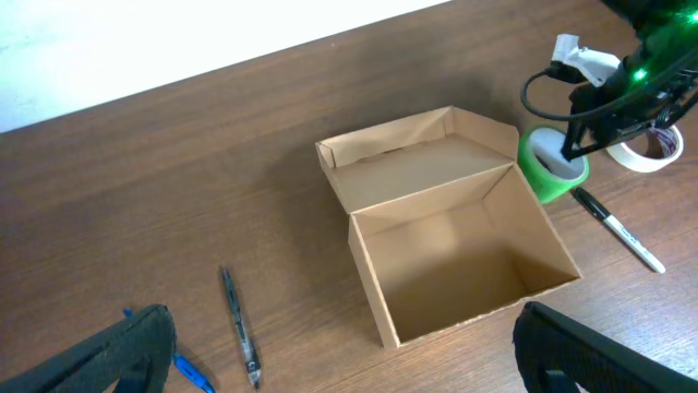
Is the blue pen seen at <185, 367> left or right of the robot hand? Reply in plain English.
Should be left.
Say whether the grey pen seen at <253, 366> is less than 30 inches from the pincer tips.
yes
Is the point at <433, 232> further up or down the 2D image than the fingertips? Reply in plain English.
In the 2D image, the point at <433, 232> appears further up.
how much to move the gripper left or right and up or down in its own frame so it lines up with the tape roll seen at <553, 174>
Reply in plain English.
Shift 9.8 inches right and 3.7 inches down.
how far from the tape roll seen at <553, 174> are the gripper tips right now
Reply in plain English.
I estimate 16.8 inches.
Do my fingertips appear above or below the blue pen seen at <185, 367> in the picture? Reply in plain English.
The fingertips appear above the blue pen seen at <185, 367> in the picture.
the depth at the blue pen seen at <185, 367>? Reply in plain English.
That's 15.2 inches.
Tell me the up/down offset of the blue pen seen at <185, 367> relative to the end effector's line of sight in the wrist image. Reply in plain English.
Offset is 10.4 inches down.
